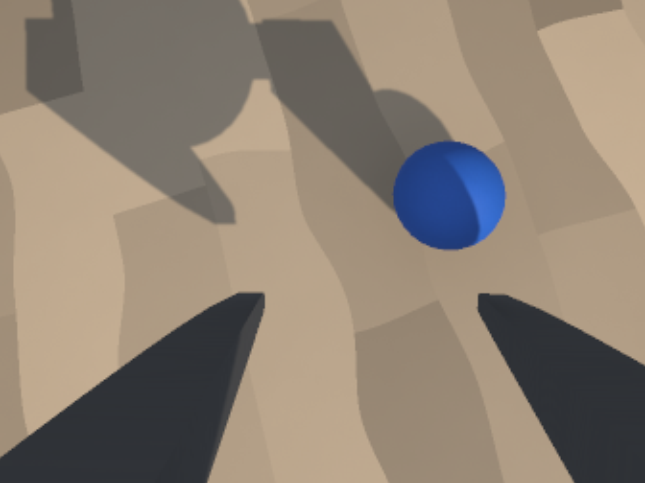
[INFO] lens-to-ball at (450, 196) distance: 15.4 centimetres
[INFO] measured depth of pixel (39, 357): 20.2 centimetres
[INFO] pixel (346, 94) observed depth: 20.1 centimetres
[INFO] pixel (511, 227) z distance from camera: 19.3 centimetres
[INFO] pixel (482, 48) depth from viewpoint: 19.9 centimetres
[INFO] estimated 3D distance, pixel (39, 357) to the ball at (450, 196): 17.9 centimetres
